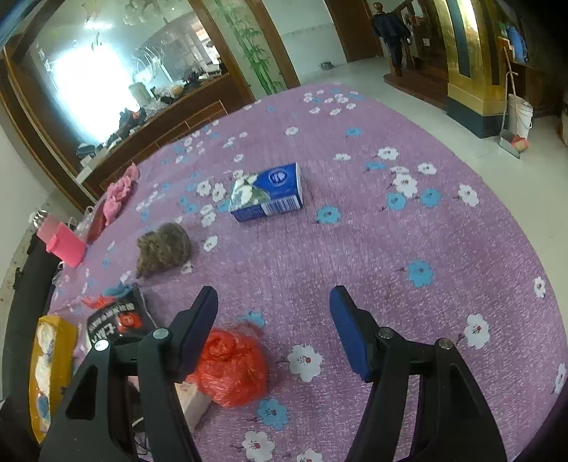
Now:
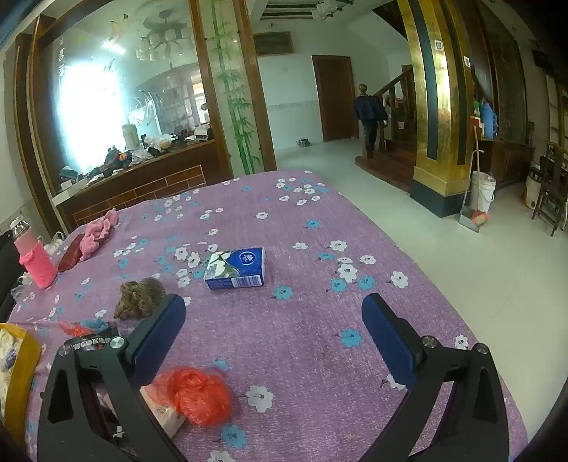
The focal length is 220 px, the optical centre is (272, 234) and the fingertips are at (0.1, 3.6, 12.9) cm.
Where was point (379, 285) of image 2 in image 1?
[446, 201]
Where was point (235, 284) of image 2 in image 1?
[267, 211]
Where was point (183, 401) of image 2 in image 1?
[205, 378]
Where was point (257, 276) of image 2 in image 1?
[293, 197]
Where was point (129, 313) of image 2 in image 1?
[150, 269]
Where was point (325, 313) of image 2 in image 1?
[383, 239]
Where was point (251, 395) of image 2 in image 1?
[294, 359]
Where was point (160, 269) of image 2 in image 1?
[184, 211]
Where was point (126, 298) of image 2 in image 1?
[144, 252]
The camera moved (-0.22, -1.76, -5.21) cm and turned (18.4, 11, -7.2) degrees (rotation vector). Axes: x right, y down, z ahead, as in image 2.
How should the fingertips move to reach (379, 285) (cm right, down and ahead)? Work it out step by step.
Match in image 1: (446, 201)
Lens distortion: too large to triangulate
Depth ≈ 21.3 cm
Right of the camera ≈ 11.5 cm
Down from the camera ≈ 5.6 cm
Offset = (right, down, depth) − fingertips = (11.5, 5.6, 21.3) − (0.1, 3.6, 12.9) = (11.4, 2.0, 8.4) cm
Would the fingertips close on that exact spot? no
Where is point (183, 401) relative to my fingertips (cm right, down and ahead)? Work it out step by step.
Match in image 1: (205, 378)
Lens distortion: too large to triangulate
Depth ≈ 11.6 cm
Right of the camera ≈ -6.5 cm
Down from the camera ≈ 12.2 cm
Offset = (right, down, depth) − fingertips = (-6.5, 12.2, 11.6) − (0.1, 3.6, 12.9) = (-6.6, 8.6, -1.3) cm
Would the fingertips close on that exact spot? no
